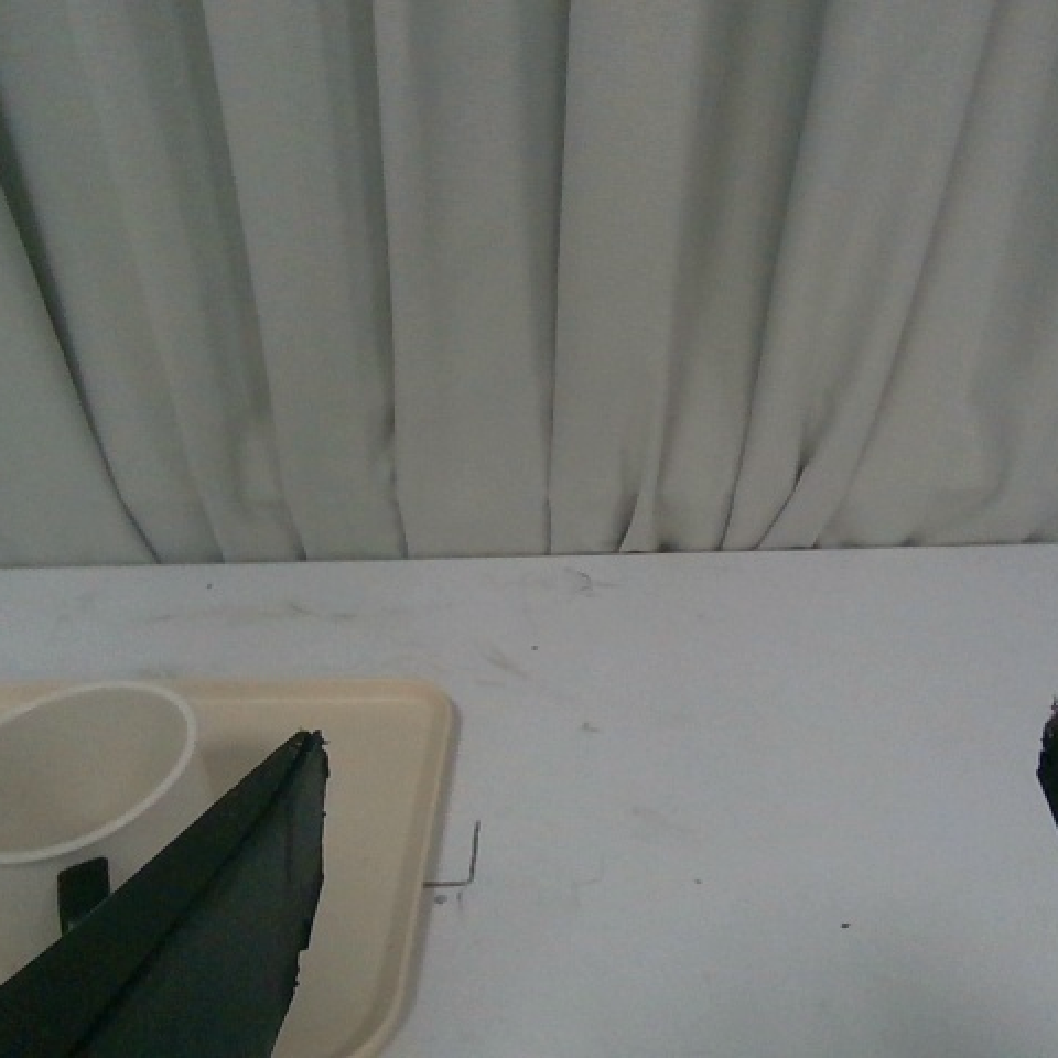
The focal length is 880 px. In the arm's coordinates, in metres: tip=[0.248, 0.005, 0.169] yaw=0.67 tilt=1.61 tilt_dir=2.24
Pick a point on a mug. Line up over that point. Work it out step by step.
Mug: pixel (87, 772)
Where the gripper would land: below the picture
Gap right in the picture: about -0.233 m
Gap up in the picture: about 0.216 m
Picture right, in the arm's axes = (cos(yaw), sin(yaw)) = (cos(0.67), sin(0.67)) = (0.784, 0.621)
Picture up, in the arm's axes = (-sin(yaw), cos(yaw)) = (-0.621, 0.784)
Move = gap right * picture right + gap up * picture up = -0.233 * (0.784, 0.621) + 0.216 * (-0.621, 0.784) = (-0.317, 0.025) m
New position = tip + move = (0.248, 0.005) + (-0.317, 0.025) = (-0.069, 0.030) m
Distance to move = sqrt((-0.317)^2 + 0.025^2) = 0.318 m
Already lined up (within 0.02 m)? 0.318 >= 0.02, so no
